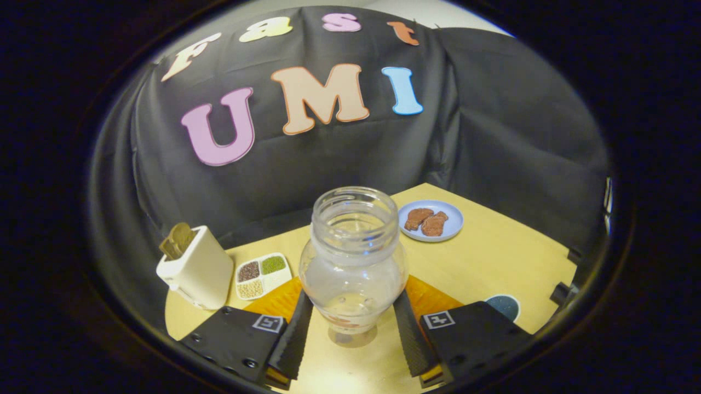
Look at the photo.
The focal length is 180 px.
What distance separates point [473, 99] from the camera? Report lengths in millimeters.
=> 773
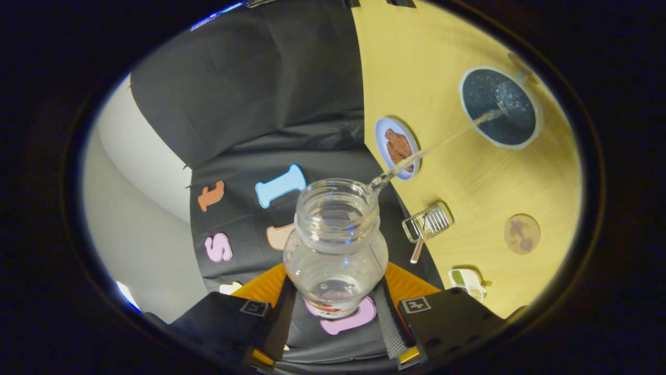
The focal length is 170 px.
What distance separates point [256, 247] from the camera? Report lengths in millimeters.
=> 793
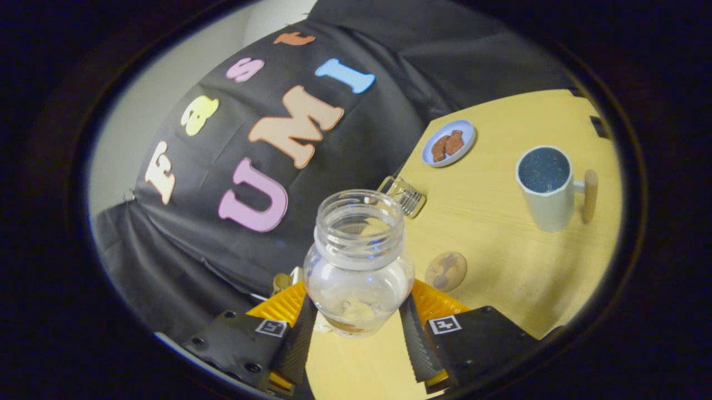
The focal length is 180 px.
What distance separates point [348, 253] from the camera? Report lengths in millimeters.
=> 79
